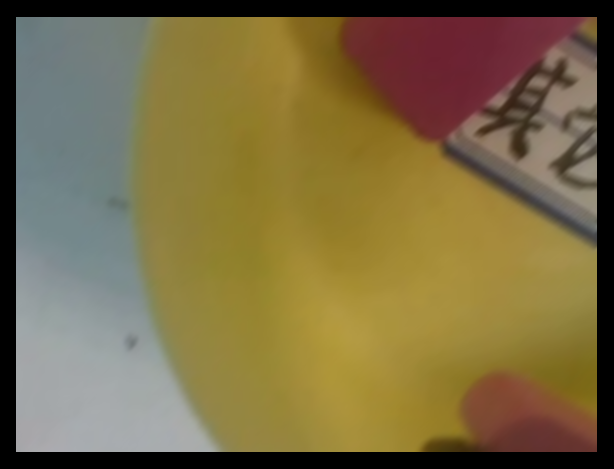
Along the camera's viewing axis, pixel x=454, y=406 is 6.7 inches out.
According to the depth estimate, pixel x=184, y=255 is 5.3 inches from the camera.
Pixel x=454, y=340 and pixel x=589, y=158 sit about 1.4 inches from each other.
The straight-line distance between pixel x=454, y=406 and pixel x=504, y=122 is 1.8 inches.
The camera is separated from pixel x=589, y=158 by 6.6 inches.
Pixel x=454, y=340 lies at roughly 6.8 inches from the camera.
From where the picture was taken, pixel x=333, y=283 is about 6.7 inches away.
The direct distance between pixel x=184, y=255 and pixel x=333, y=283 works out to 1.7 inches.
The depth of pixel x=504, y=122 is 6.5 inches.
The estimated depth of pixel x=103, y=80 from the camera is 6.8 inches.
